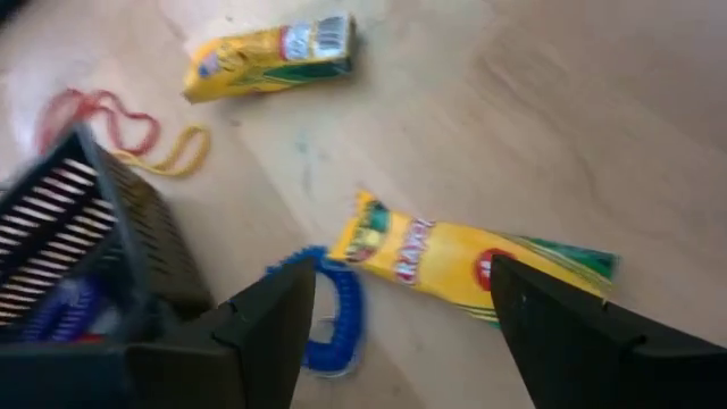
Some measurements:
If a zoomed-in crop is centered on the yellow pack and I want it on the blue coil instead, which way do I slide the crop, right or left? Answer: Left
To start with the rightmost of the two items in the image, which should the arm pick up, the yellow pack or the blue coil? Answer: The yellow pack
